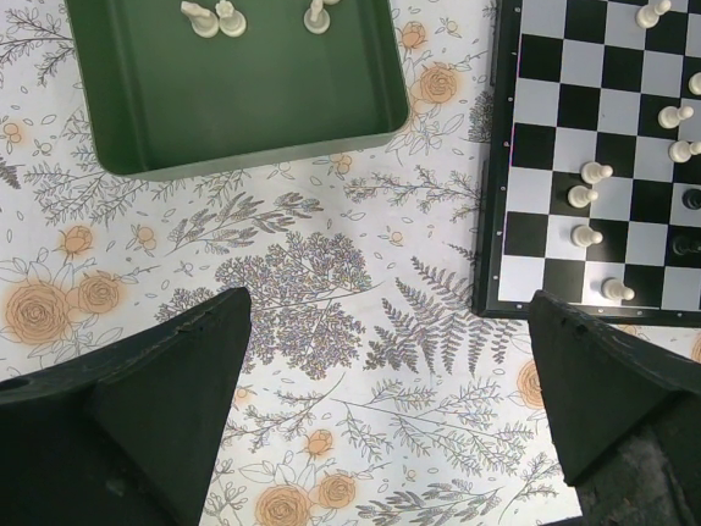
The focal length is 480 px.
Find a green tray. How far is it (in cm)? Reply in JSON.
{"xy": [183, 104], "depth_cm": 32.5}
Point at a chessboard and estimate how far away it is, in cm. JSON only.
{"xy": [584, 79], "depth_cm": 34.3}
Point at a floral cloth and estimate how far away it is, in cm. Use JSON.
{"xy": [388, 407], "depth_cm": 35.3}
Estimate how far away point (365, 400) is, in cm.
35.1
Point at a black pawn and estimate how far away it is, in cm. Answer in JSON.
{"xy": [696, 199], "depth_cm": 35.4}
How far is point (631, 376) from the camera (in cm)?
8.4
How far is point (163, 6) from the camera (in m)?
0.322
